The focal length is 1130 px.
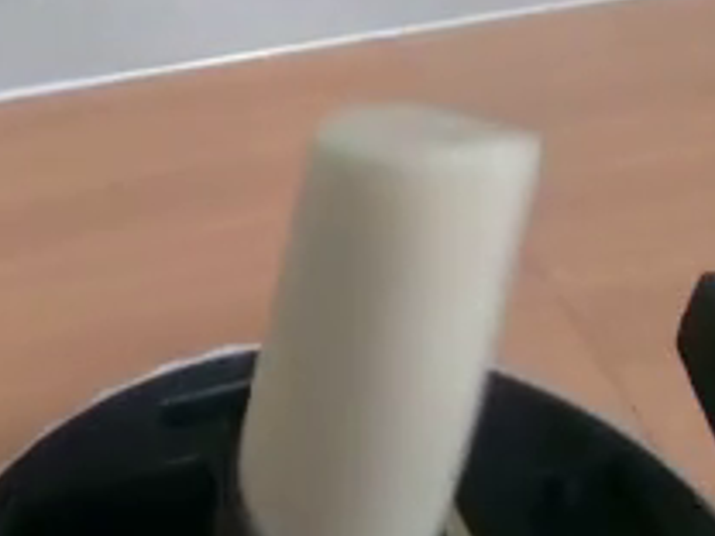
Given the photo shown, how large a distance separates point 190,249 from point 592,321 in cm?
18.2

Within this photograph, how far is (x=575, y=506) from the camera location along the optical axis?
187 mm

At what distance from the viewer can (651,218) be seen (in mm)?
567

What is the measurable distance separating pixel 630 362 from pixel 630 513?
30.8 cm

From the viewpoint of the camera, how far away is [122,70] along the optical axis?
64.7 centimetres

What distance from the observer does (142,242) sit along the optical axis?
1.702ft

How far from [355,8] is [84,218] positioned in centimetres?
23.4

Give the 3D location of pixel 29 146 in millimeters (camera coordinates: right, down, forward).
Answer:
(-172, -63, 571)

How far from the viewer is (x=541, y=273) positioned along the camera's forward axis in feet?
1.722

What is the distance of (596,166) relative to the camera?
1.956ft

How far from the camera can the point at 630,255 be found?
543 millimetres

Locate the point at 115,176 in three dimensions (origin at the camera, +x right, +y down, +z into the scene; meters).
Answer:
(-0.123, -0.045, 0.557)

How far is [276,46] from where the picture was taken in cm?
67.2

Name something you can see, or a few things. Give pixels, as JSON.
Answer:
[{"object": "cream handle", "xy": [376, 341]}]
